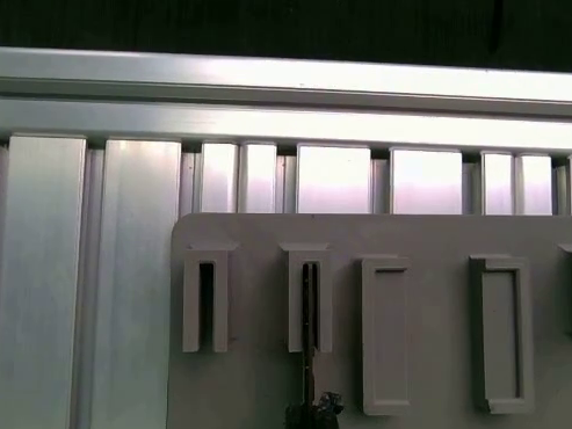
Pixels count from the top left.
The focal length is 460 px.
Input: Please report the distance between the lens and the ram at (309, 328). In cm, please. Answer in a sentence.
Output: Along the camera's viewing axis, the ram at (309, 328) is 15.9 cm out.
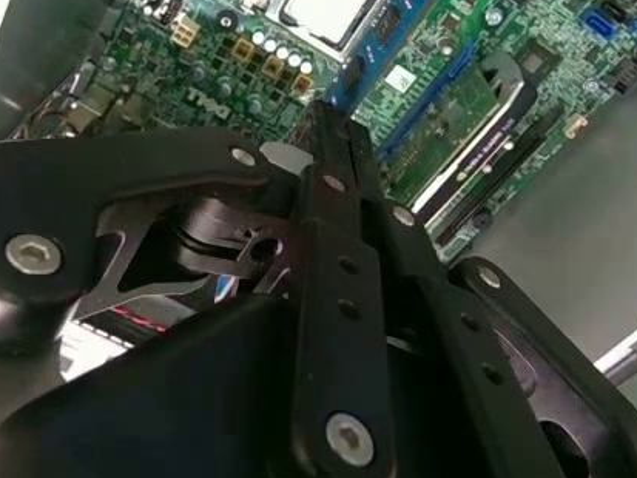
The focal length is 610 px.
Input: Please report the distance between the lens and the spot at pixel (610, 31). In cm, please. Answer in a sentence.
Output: Along the camera's viewing axis, the spot at pixel (610, 31) is 30.1 cm out.
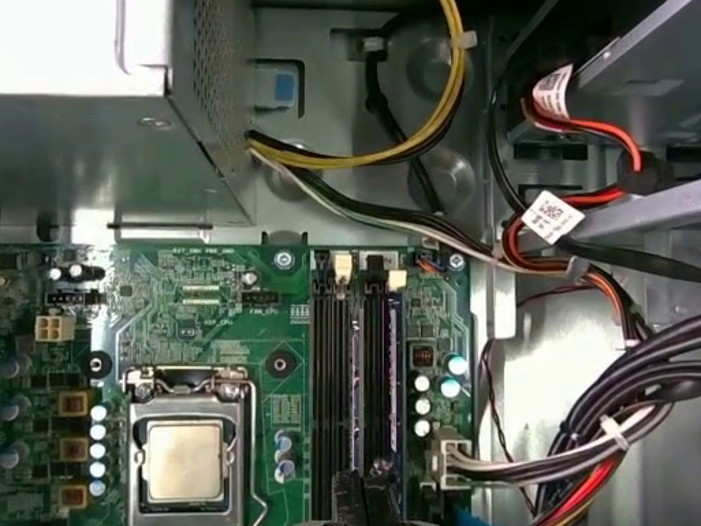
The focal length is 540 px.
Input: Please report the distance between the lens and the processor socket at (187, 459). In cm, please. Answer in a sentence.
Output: Along the camera's viewing axis, the processor socket at (187, 459) is 21.0 cm out.
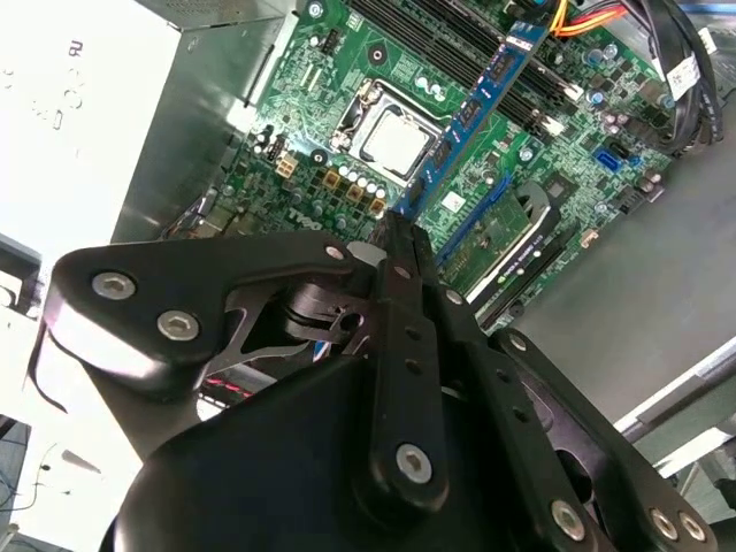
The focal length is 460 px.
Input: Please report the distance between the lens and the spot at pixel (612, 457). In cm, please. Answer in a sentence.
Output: Along the camera's viewing axis, the spot at pixel (612, 457) is 9.4 cm out.
